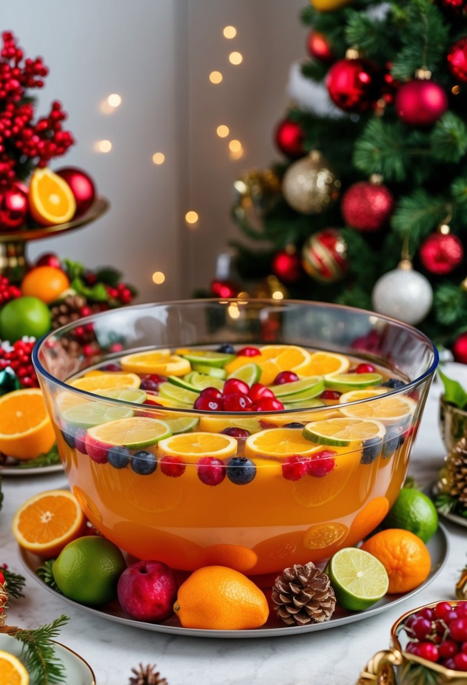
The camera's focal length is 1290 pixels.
Q1. Need depth of the halved orange at (48, 523) from the camera.
a. 198.0 inches
b. 98.1 inches
c. 48.6 inches
A1. c. 48.6 inches

Q2. Not the pixel distance, the real one: how far is the lime slice at (130, 432) from the halved orange at (48, 523)?
a. 4.6 inches
b. 7.9 inches
c. 13.6 inches
A2. b. 7.9 inches

Q3. is the silver glitter ornament at (403, 294) further away than 100 inches from cam
a. No
b. Yes
A3. a. No

Q4. What's the distance from my viewpoint to the whole orange at (221, 601)?
a. 42.1 inches
b. 81.0 inches
A4. a. 42.1 inches

Q5. Please tell me the depth of the fruit garnish at (343, 431) as seen from the camera.
a. 22.0 inches
b. 42.6 inches
A5. b. 42.6 inches

Q6. If I'm looking through this camera, how far away is the spot at (235, 587)?
a. 88.5 inches
b. 42.3 inches
c. 185.1 inches
A6. b. 42.3 inches

Q7. How far is the lime slice at (130, 432) from me, looking through this camera?
a. 21.8 inches
b. 83.5 inches
c. 42.7 inches
A7. c. 42.7 inches

